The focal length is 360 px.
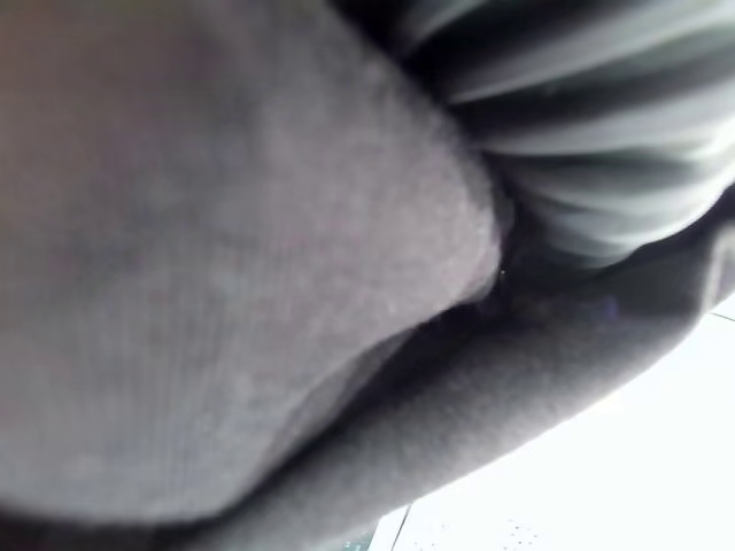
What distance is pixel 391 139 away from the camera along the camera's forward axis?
6.1 centimetres

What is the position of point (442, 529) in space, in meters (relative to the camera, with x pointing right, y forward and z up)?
(0.075, 0.402, -0.260)

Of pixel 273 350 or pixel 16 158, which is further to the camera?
pixel 273 350

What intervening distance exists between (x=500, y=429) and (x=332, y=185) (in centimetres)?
5.5

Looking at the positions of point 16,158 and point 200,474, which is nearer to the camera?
point 16,158

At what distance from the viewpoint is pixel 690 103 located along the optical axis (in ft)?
0.159

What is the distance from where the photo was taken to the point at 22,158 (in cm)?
3.6

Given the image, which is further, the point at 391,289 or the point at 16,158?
the point at 391,289

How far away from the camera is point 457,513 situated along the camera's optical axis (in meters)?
0.393

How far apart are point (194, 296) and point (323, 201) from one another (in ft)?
0.081

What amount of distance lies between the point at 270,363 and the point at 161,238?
2.7 centimetres

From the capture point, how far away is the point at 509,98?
6.1 cm

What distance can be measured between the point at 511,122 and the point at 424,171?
16 millimetres

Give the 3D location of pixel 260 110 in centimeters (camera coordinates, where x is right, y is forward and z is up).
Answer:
(-1.6, 5.0, 2.6)

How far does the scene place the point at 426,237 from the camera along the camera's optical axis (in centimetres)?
6.8

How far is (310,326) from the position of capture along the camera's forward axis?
0.065 meters

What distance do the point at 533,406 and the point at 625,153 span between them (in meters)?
0.047

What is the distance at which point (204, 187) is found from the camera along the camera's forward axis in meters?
0.049

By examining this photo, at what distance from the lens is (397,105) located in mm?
62

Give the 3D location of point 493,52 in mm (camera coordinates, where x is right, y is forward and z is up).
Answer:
(18, 55, 37)
